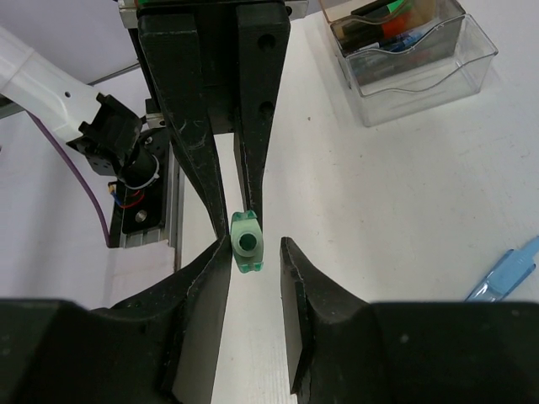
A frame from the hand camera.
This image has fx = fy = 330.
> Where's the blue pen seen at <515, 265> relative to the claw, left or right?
right
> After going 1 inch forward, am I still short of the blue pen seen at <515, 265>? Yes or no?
yes
